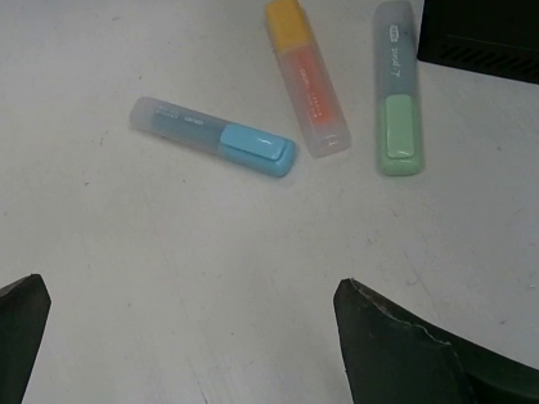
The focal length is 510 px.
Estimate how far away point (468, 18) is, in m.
0.266
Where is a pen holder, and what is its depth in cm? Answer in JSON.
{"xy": [524, 1], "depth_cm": 24.3}
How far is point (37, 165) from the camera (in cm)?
37.0
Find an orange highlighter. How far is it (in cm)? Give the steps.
Position in the image: (306, 79)
Edges: (286, 82), (324, 69)
Size in the image = sqrt((324 - 286)**2 + (82 - 69)**2) = 40 px
Actual size ~ 2.4 cm
Distance = focal length * actual size / size in the image = 510 * 2.4 / 40 = 30.6 cm
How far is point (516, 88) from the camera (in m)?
0.289
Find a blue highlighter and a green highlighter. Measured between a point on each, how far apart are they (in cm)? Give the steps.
Blue highlighter: at (269, 153), depth ~ 30.1 cm
Green highlighter: at (400, 157), depth ~ 28.0 cm
Offset across the image ~ 7.1 cm
Depth offset = 30.1 - 28.0 = 2.1 cm
Straight-line distance = sqrt(offset across the image**2 + depth offset**2) = sqrt(7.1**2 + 2.1**2) = 7.4 cm
